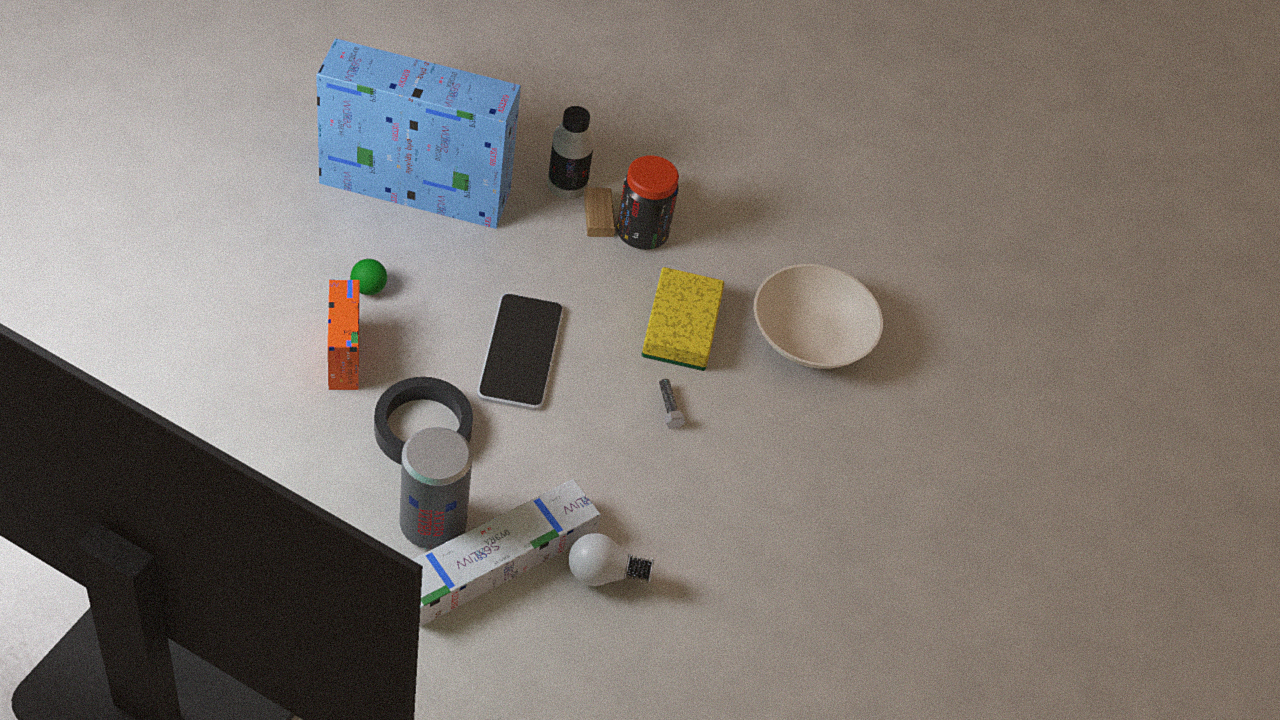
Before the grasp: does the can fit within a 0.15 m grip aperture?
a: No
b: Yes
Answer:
b: Yes
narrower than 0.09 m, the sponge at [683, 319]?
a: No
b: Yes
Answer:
b: Yes
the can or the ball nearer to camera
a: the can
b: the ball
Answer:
a: the can
